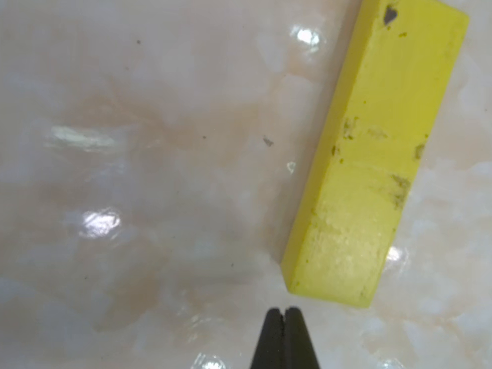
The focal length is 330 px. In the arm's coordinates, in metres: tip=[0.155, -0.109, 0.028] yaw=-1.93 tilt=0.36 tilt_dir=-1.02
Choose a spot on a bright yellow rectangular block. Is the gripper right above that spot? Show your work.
Bright yellow rectangular block: pixel (410, 32)
Where the gripper would land: (273, 287)
Gap right in the picture ≈ 0.036 m
Gap up in the picture ≈ 0.078 m
Picture right, in the arm's axes = (cos(yaw), sin(yaw)) = (cos(-1.93), sin(-1.93)) = (-0.352, -0.936)
Picture up, in the arm's axes = (-sin(yaw), cos(yaw)) = (0.936, -0.352)
Move = gap right × picture right + gap up × picture up = 0.036 × (-0.352, -0.936) + 0.078 × (0.936, -0.352) = (0.060, -0.061) m
Goal = tip + move = (0.155, -0.109) + (0.060, -0.061) = (0.215, -0.170) m
Distance to move = √(0.060² + (-0.061)²) = 0.086 m
Lined up (within 0.02 m)? 0.086 ≥ 0.02, so no
